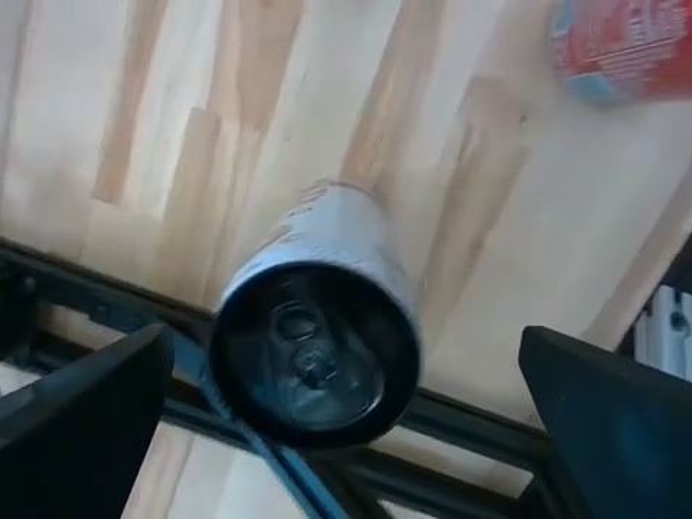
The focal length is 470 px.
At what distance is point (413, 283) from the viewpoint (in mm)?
279

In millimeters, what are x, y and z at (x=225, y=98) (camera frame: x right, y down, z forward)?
(-65, -86, 246)

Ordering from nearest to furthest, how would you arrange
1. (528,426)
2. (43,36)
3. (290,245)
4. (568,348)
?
(568,348) → (290,245) → (43,36) → (528,426)

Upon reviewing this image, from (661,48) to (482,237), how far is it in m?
0.128

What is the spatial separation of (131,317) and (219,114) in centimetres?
12.6

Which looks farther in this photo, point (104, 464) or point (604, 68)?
point (604, 68)

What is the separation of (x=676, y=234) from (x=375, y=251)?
22.3 centimetres

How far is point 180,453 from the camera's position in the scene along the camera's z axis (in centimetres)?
31.5

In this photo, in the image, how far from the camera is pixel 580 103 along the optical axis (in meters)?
0.249

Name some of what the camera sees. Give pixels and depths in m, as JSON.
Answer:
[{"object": "black frame rail", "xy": [56, 289], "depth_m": 0.259}]

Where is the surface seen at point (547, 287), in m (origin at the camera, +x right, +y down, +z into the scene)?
(0.115, 0.016, 0.280)

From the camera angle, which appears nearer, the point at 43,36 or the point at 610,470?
the point at 610,470

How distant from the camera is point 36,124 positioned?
0.248 metres

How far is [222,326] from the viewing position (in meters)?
0.118

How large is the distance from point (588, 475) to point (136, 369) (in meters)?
0.085

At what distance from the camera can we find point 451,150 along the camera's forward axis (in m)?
0.256

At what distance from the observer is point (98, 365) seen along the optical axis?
77mm

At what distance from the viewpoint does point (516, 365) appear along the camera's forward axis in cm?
29.6
